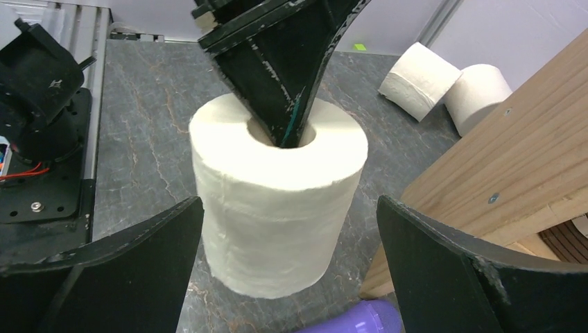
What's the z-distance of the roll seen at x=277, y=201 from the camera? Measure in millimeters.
139 mm.
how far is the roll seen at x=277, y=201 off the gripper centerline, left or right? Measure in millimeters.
Left 6 mm.
